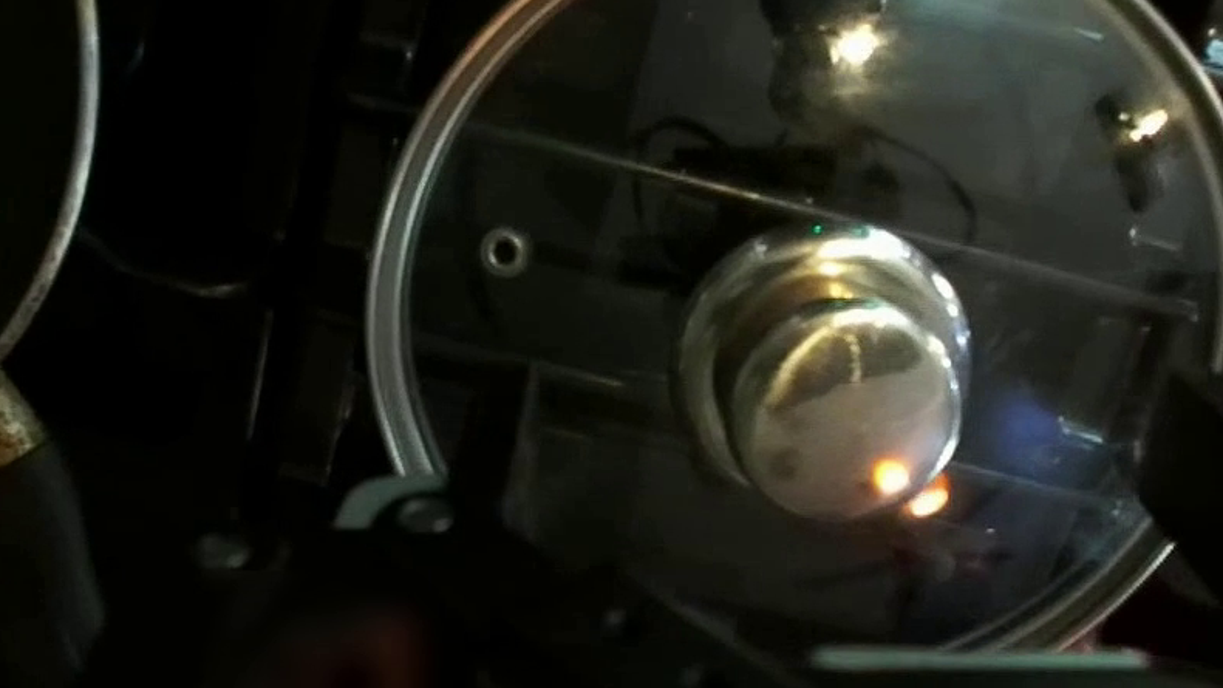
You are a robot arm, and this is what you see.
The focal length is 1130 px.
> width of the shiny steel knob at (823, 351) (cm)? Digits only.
5.5
